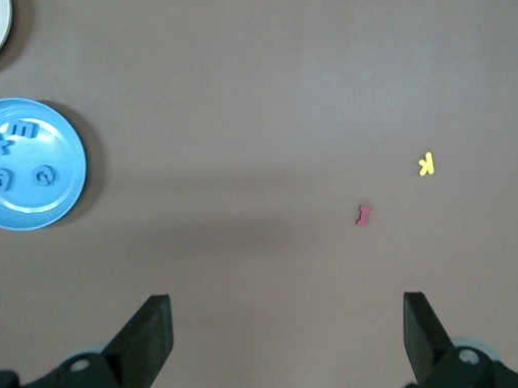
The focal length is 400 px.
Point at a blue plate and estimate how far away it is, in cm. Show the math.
Pixel: (34, 148)
Edges: (36, 101), (36, 228)
Size in pixels = 228 − 101 = 127 px
True size ≈ 19.2 cm
Distance = focal length × true size / size in pixels = 400 × 19.2 / 127 = 60.5 cm
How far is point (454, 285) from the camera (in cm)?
63.5
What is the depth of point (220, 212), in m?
0.62
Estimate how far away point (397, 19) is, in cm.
60.4
